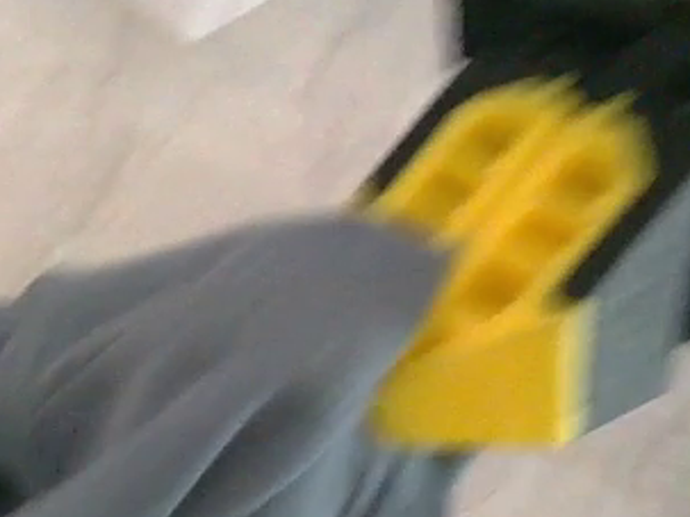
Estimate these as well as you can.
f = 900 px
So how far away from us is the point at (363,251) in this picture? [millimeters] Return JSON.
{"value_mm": 155}

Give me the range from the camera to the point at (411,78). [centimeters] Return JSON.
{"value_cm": 64.5}

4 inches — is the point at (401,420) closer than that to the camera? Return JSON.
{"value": false}

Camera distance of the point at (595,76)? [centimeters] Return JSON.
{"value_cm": 16.9}

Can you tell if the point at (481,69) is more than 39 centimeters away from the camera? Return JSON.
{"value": false}

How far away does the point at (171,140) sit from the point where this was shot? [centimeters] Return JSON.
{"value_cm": 52.2}

